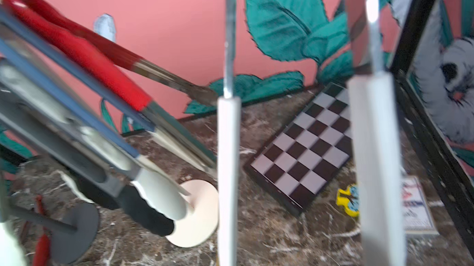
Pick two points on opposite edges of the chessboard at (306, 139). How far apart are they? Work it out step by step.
Actual span ~ 13.7 cm
Edge pixels: (288, 123), (339, 170)
Span in the image = sqrt((339 - 288)**2 + (170 - 123)**2) = 69 px
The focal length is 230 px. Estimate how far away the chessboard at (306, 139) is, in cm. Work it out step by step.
Depth = focal length * actual span / span in the image = 230 * 13.7 / 69 = 45.7 cm
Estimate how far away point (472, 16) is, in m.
0.360
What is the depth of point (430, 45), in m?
0.459
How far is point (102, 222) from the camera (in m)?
0.561
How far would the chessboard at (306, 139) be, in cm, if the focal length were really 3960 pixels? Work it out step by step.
Depth = focal length * actual span / span in the image = 3960 * 13.7 / 69 = 786.3 cm
